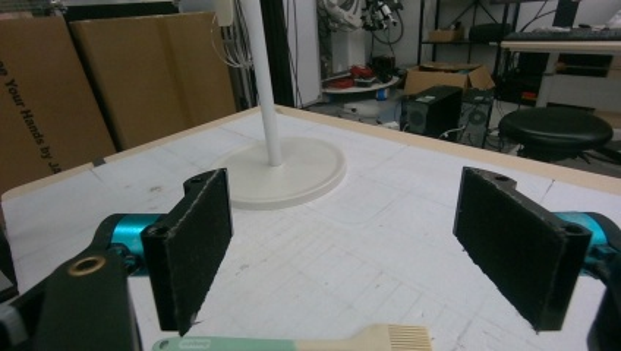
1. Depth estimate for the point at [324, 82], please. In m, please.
Approx. 3.035 meters
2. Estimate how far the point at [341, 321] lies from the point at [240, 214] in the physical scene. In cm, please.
Approx. 19.2 centimeters
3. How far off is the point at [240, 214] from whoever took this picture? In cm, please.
Approx. 39.1 centimeters
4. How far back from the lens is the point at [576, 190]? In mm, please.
Approx. 370 millimeters
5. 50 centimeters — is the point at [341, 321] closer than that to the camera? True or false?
True
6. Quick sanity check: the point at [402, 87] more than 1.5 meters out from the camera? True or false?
True
